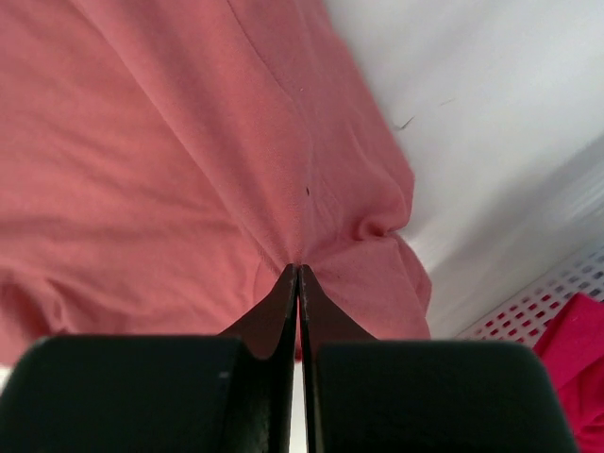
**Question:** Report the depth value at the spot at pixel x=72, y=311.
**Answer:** 30.6 cm

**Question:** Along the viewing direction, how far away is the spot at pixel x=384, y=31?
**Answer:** 23.5 cm

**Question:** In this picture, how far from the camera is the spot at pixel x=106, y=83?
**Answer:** 25.6 cm

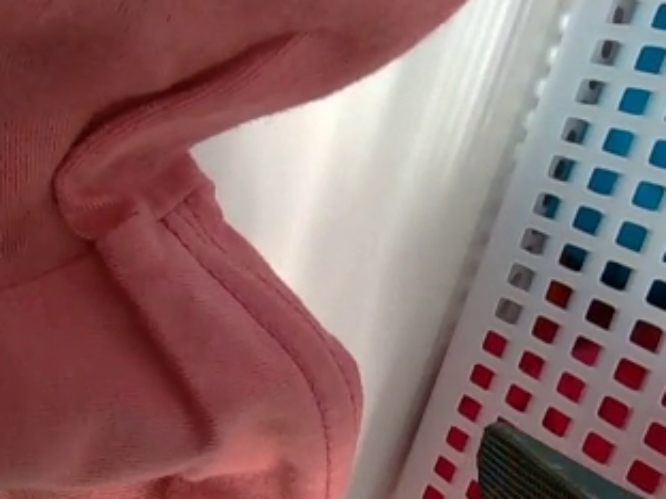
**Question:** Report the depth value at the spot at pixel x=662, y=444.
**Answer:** 20.3 cm

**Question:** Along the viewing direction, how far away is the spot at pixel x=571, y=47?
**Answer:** 24.2 cm

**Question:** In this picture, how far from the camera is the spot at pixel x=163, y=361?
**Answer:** 12.8 cm

